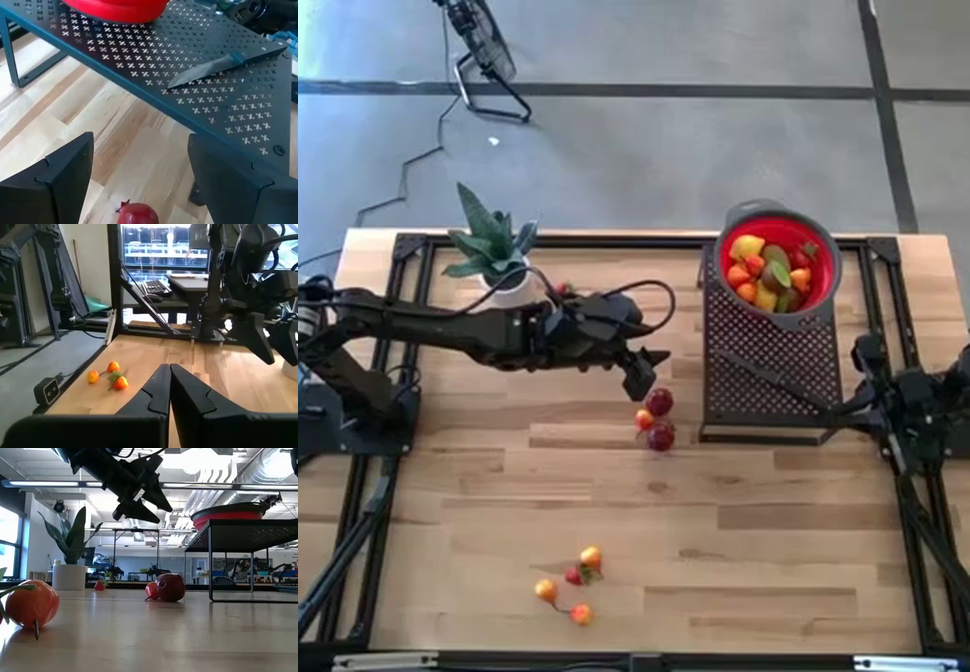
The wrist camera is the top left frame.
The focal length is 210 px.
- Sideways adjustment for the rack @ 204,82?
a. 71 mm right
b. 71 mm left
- a
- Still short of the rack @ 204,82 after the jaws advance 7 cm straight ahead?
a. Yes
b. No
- a
